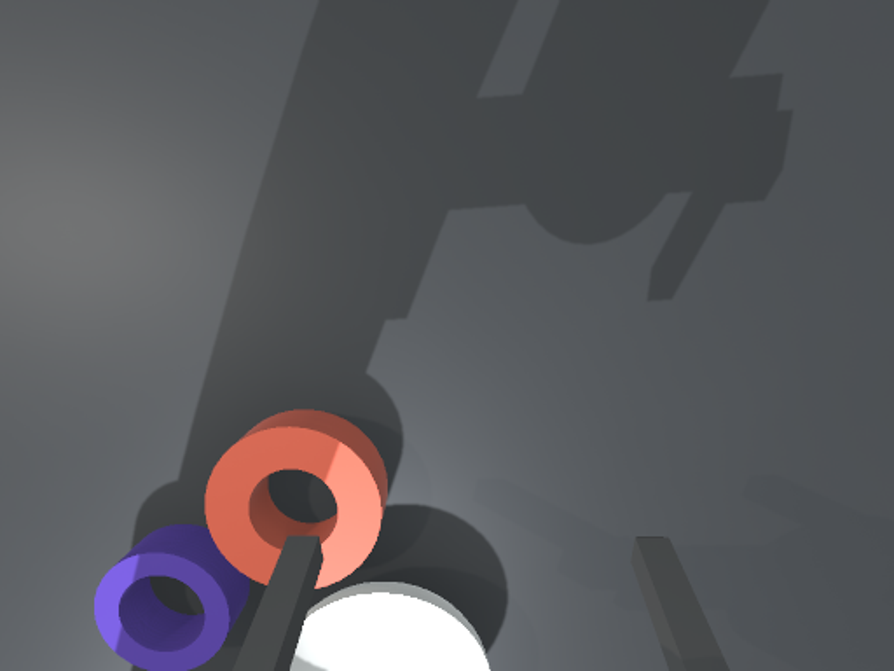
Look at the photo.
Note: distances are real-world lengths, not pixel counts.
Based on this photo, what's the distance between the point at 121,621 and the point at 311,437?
104 mm
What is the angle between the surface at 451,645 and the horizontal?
25°
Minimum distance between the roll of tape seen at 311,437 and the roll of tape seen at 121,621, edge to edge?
9 mm
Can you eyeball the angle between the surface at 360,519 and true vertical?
90°
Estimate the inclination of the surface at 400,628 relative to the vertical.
90°
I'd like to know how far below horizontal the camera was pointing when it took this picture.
80°
